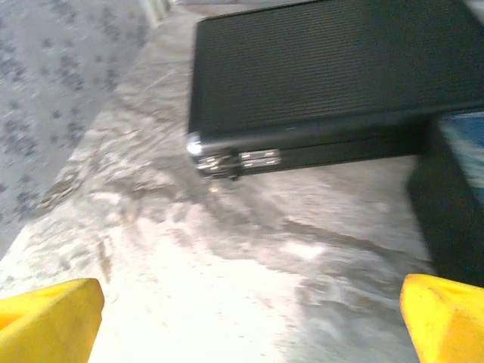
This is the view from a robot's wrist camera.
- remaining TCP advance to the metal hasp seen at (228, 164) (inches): 7.4
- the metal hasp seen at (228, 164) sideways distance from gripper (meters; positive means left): +0.020
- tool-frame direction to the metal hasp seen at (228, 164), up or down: down
